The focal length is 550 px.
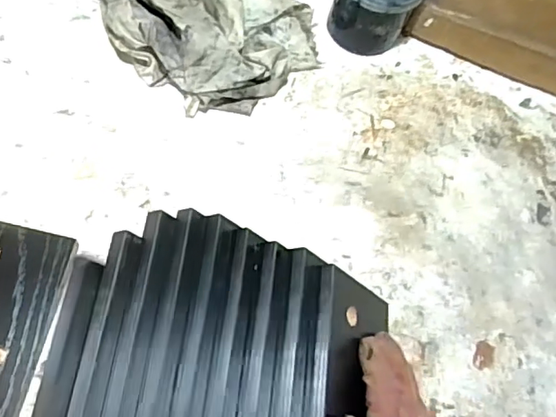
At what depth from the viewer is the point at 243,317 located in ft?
1.238

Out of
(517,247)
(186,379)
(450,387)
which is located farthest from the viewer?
(517,247)

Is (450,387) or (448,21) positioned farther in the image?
(448,21)

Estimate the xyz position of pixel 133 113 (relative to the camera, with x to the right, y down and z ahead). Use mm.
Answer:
(-140, -92, 515)

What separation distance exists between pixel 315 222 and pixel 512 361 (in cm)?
19.4

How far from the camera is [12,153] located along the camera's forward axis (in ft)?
1.557

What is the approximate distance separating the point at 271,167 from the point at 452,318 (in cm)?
20.3

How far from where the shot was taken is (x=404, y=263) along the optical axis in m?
0.499

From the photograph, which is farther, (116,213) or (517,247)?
(517,247)

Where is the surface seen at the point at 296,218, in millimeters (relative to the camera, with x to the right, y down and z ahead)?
(15, 9, 501)

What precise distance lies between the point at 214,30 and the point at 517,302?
36.1cm

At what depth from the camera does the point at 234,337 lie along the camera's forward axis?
0.371 meters

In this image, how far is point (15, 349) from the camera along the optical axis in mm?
393

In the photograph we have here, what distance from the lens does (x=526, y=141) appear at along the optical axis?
1.927 ft

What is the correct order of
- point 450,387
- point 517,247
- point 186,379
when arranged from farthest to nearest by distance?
1. point 517,247
2. point 450,387
3. point 186,379

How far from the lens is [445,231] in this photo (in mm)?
520

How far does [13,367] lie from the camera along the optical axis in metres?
0.387

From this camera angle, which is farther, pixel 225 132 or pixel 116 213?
pixel 225 132

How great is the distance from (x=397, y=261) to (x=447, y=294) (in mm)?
49

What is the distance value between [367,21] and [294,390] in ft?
1.220

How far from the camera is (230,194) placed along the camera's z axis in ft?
1.637

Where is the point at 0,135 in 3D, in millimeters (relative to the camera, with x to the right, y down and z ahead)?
(-258, -68, 479)

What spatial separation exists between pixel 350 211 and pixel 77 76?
0.297 meters
